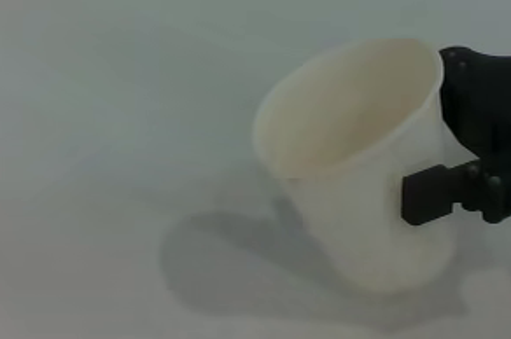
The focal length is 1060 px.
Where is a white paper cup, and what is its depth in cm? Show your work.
Pixel: (349, 124)
Edge pixels: (343, 47), (361, 287)
Span in pixels = √((361 - 343)² + (287 - 47)²) = 241 px
Actual span ≈ 10.3 cm
Depth = focal length × actual span / span in pixels = 1060 × 10.3 / 241 = 45.3 cm
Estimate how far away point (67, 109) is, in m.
0.54
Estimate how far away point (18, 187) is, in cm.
47.0
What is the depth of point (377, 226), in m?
0.42
